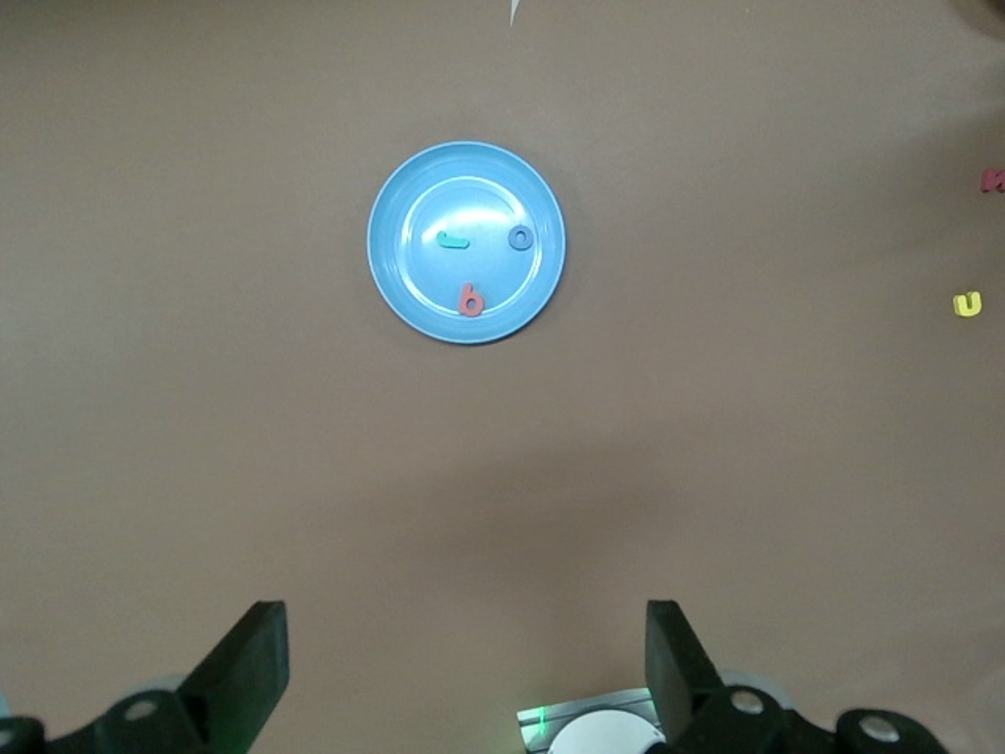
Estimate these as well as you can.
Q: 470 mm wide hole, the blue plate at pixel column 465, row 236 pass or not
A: yes
